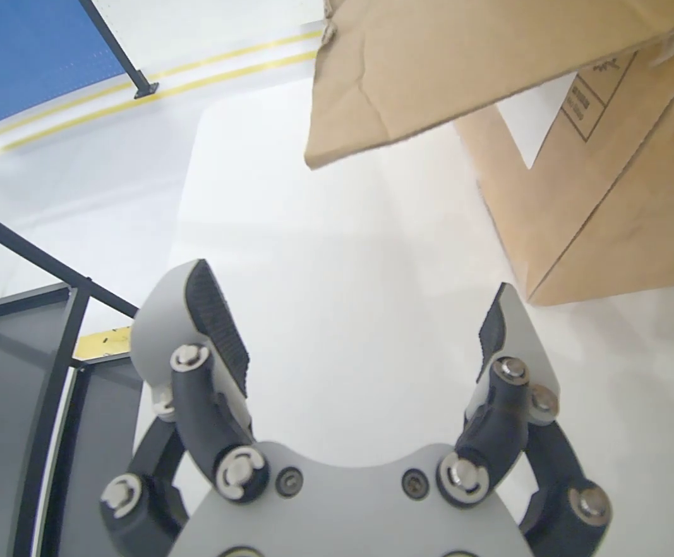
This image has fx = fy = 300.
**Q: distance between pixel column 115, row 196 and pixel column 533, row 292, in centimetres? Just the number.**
175.3

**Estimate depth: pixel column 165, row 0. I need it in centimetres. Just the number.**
172.4

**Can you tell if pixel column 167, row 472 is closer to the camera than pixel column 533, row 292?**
Yes

